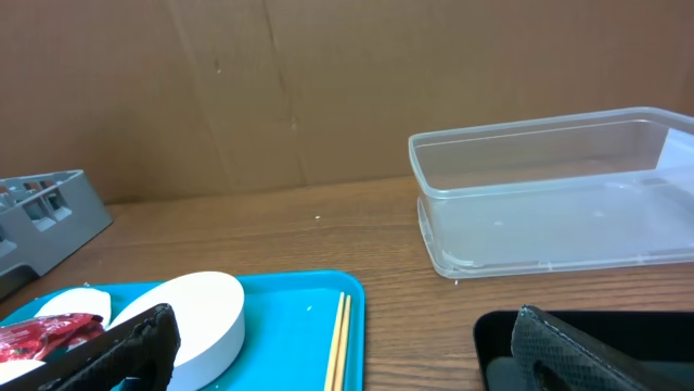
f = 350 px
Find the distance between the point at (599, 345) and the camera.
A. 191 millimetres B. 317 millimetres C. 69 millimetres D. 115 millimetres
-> C. 69 millimetres
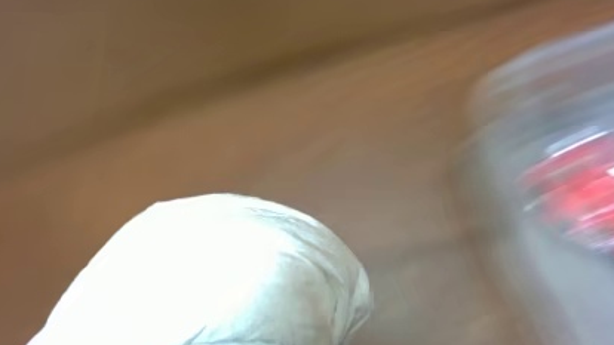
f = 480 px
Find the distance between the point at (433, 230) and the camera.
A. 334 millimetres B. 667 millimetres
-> A. 334 millimetres
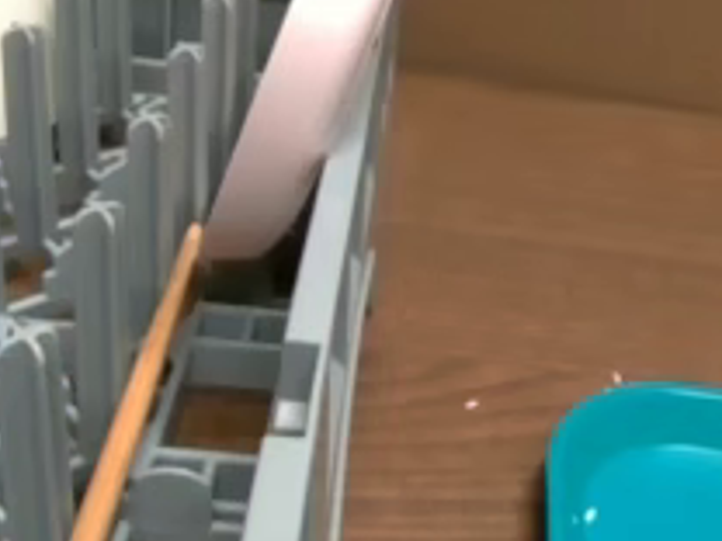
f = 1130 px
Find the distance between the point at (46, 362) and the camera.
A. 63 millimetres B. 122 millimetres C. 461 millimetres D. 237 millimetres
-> D. 237 millimetres
